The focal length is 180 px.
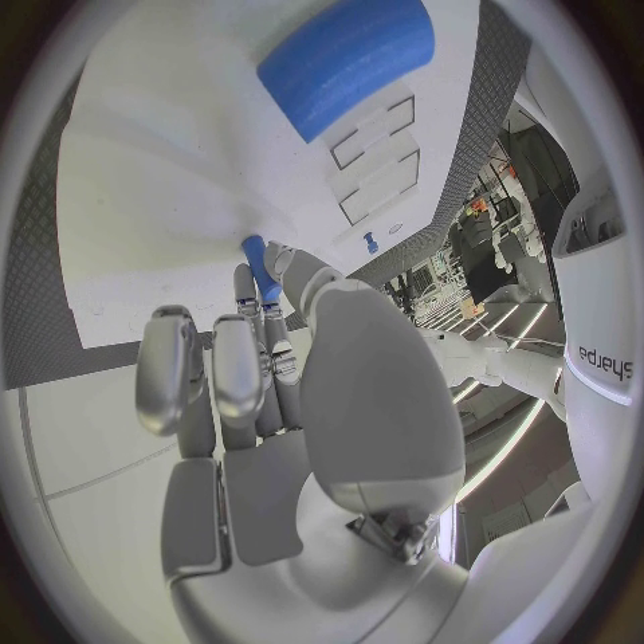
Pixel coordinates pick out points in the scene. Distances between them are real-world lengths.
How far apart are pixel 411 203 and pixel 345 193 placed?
0.387 ft

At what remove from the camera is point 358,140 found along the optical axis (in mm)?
87

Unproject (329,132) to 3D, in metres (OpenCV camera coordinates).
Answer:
(0.007, -0.083, 0.079)

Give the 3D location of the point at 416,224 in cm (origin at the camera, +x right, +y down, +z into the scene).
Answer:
(16.1, -12.5, 25.0)

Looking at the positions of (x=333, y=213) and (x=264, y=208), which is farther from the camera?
(x=333, y=213)

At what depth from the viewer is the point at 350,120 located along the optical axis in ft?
0.24

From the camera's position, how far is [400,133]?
3.37 inches

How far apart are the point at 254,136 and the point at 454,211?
378mm

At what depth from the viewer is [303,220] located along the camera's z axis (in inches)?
5.64

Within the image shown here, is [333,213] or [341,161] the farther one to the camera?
[333,213]

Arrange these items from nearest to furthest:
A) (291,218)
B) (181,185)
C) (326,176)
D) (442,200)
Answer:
(181,185)
(326,176)
(291,218)
(442,200)

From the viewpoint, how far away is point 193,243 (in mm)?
104

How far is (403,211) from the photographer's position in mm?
191

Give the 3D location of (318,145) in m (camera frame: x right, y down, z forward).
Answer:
(0.002, -0.080, 0.085)

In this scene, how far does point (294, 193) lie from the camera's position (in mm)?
113

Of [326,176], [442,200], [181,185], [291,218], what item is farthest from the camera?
[442,200]

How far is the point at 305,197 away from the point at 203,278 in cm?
10.4

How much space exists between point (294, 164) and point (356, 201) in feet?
0.18

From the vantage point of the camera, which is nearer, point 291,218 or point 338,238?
point 291,218

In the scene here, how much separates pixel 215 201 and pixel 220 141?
0.03m

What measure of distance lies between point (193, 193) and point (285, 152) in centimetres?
5.3

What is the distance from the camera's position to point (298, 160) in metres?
0.09

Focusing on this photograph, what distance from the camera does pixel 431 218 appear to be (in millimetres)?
252
